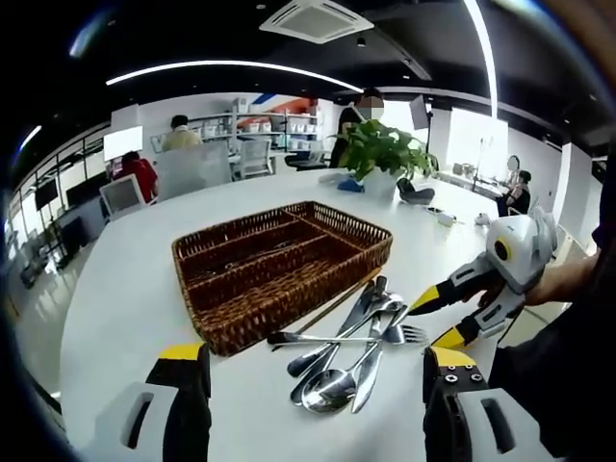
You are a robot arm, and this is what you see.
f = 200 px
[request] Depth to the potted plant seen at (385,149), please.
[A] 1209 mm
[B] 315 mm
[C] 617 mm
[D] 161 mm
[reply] [C] 617 mm
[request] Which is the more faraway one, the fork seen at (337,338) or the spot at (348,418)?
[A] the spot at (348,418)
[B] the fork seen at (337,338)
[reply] [B] the fork seen at (337,338)
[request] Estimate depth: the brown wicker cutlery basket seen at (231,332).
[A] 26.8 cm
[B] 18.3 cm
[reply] [B] 18.3 cm
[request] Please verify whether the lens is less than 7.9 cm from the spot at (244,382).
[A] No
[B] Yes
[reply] [A] No
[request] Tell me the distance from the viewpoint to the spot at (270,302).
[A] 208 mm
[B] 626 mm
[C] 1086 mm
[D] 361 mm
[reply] [A] 208 mm
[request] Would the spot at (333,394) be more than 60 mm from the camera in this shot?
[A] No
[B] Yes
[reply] [B] Yes
